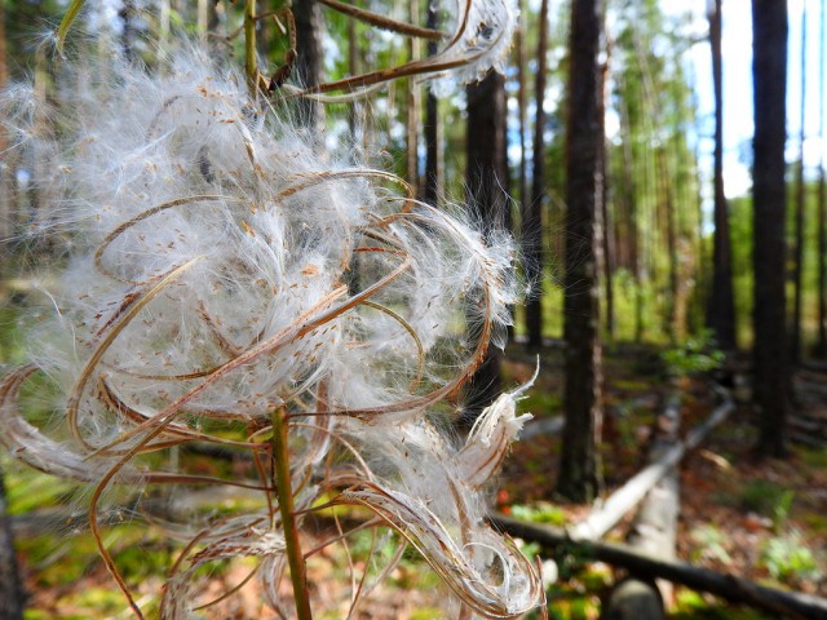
0.3 ft of clearance, enough for the fallen log at x=645, y=479? no
